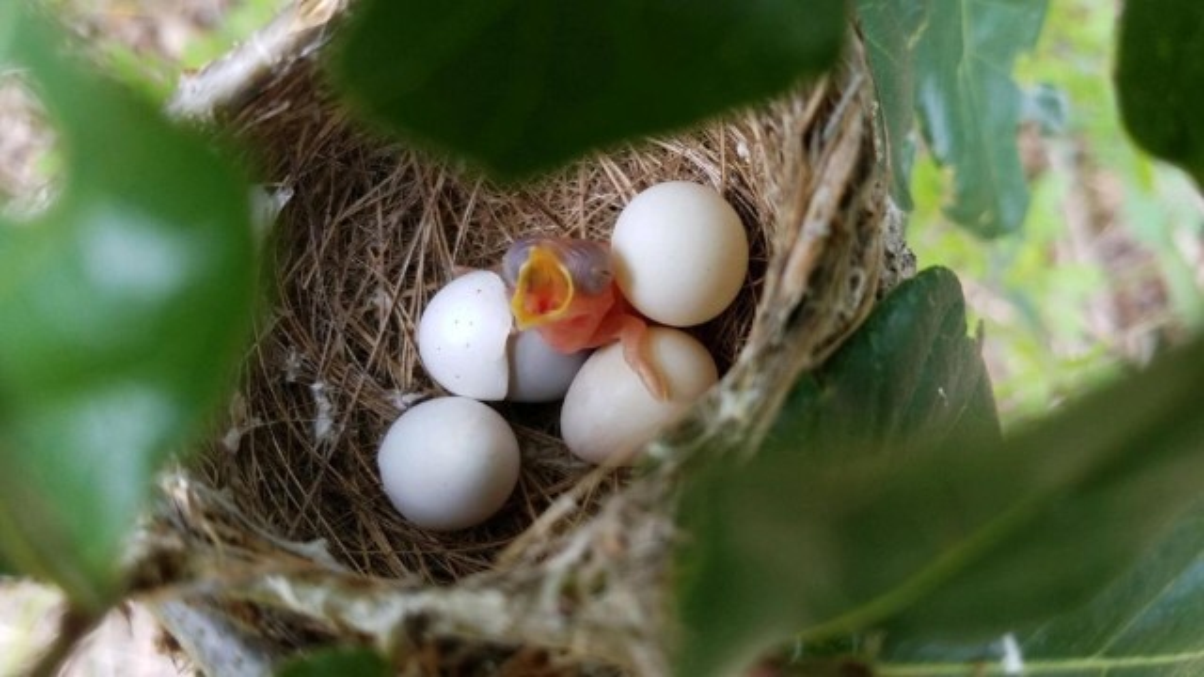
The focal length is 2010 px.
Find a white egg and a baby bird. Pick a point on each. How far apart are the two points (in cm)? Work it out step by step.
White egg: pixel (625, 397), depth ~ 20.1 cm
Baby bird: pixel (576, 299), depth ~ 20.2 cm
Gap in the image plane ~ 1.1 cm
Depth gap = 20.2 - 20.1 = 0.1 cm
Distance = sqrt(gap in the image plane**2 + depth gap**2) = sqrt(1.1**2 + 0.1**2) = 1.1 cm
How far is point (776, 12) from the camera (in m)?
0.121
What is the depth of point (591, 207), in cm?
22.5
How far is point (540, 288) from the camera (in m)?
0.201
